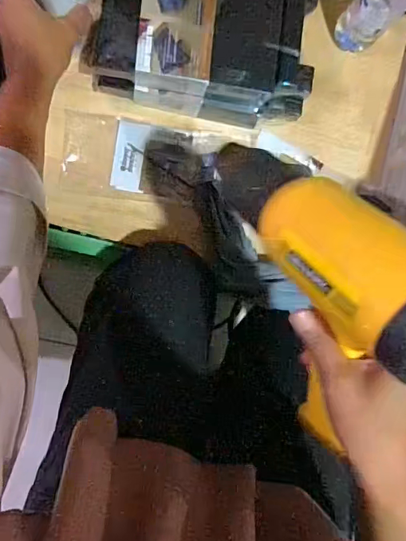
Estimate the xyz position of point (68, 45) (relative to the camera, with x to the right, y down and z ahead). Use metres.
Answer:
(-0.127, -0.212, 0.424)

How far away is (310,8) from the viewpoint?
58.0 cm

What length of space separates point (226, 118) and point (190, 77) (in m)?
0.089

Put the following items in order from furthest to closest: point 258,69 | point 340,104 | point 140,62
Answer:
point 340,104 → point 258,69 → point 140,62

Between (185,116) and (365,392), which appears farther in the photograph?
(185,116)

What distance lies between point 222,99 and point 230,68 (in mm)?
35

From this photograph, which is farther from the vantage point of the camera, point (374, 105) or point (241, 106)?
point (374, 105)

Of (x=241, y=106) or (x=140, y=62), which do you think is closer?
(x=140, y=62)

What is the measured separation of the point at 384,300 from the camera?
256mm

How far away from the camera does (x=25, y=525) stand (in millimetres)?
209

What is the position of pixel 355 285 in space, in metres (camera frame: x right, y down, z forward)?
(0.089, 0.009, 0.270)

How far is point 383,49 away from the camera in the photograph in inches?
24.96

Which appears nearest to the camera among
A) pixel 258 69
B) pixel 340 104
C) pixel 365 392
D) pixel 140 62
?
pixel 365 392

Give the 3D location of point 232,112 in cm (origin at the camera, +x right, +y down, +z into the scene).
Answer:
(3.6, -20.0, 58.0)

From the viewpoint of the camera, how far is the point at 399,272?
26.8 cm

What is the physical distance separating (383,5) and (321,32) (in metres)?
0.081

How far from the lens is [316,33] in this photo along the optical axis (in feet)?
1.986

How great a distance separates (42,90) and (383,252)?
31.2cm

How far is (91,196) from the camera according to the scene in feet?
1.821

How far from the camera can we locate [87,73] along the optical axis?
21.91 inches

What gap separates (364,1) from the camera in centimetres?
54.9

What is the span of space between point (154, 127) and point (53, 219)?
170 millimetres

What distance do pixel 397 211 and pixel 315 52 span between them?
0.234 meters
